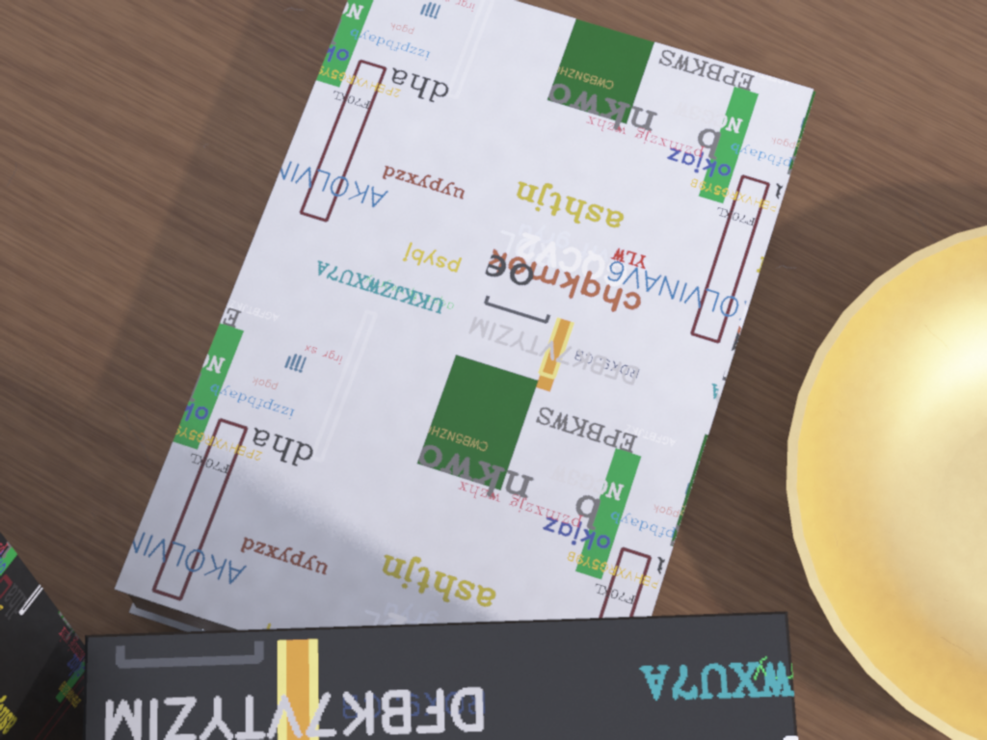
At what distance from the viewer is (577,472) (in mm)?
682

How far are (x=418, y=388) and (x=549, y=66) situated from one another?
0.381ft

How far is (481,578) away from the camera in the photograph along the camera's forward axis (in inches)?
26.40

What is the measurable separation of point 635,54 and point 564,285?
0.083 m

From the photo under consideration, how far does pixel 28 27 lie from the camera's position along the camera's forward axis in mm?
764

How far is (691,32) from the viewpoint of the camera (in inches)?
30.12

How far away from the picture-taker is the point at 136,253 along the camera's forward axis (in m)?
0.737

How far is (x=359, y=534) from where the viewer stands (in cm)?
67.5

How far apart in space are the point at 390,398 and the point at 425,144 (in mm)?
85

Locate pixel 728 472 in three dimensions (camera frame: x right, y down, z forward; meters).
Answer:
(0.073, 0.032, 0.714)

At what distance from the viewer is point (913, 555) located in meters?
0.701

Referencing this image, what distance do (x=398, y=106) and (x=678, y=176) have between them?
0.298 feet

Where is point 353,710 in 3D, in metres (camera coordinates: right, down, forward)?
(-0.030, 0.072, 0.485)

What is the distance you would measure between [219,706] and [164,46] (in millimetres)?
334

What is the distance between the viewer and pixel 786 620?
0.493m

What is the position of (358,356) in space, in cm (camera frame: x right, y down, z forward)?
(-4.1, -0.4, 69.3)

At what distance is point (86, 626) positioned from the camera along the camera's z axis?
2.284 feet

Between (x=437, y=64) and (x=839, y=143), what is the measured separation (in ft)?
0.446
